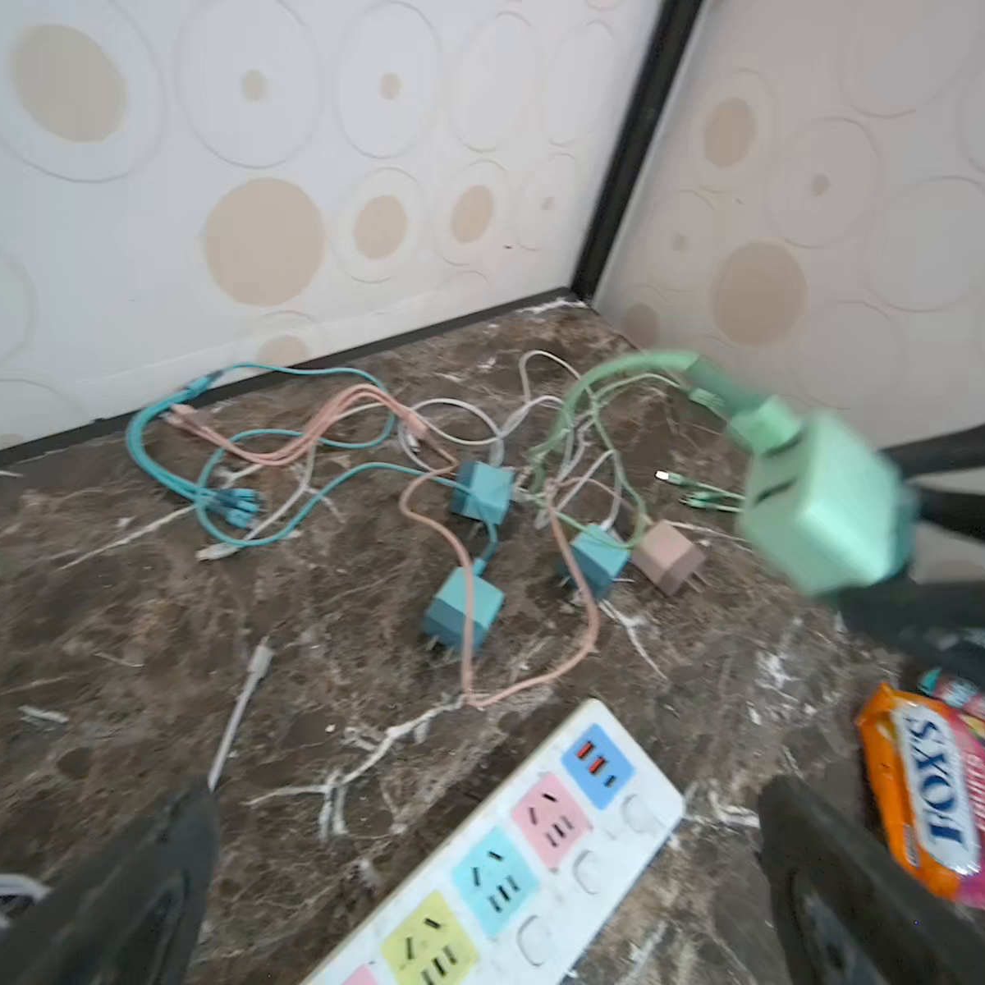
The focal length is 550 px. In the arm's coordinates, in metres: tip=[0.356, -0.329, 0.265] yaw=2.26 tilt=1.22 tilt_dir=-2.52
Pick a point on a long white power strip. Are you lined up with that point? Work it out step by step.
Long white power strip: pixel (504, 908)
Where the gripper would land if lowered straight down: (388, 955)
Error right in the picture: about 0.056 m
Error up in the picture: about 0.017 m
Picture right, in the arm's axes = (cos(yaw), sin(yaw)) = (cos(2.26), sin(2.26)) = (-0.636, 0.772)
Picture up, in the arm's axes = (-sin(yaw), cos(yaw)) = (-0.772, -0.636)
Move = error right * picture right + error up * picture up = 0.056 * (-0.636, 0.772) + 0.017 * (-0.772, -0.636) = (-0.049, 0.032) m
Target = tip + move = (0.356, -0.329) + (-0.049, 0.032) = (0.307, -0.297) m
Distance to move = sqrt((-0.049)^2 + 0.032^2) = 0.059 m
Lined up (within 0.02 m)? 0.059 >= 0.02, so no
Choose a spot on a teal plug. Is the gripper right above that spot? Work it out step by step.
Teal plug: pixel (482, 497)
Where the gripper would land if lowered straight down: (388, 955)
Error right in the picture: about 0.043 m
Error up in the picture: about 0.269 m
Picture right, in the arm's axes = (cos(yaw), sin(yaw)) = (cos(2.26), sin(2.26)) = (-0.636, 0.772)
Picture up, in the arm's axes = (-sin(yaw), cos(yaw)) = (-0.772, -0.636)
Move = error right * picture right + error up * picture up = 0.043 * (-0.636, 0.772) + 0.269 * (-0.772, -0.636) = (-0.235, -0.138) m
Target = tip + move = (0.356, -0.329) + (-0.235, -0.138) = (0.121, -0.467) m
Distance to move = sqrt((-0.235)^2 + (-0.138)^2) = 0.273 m
Lined up (within 0.02 m)? 0.273 >= 0.02, so no
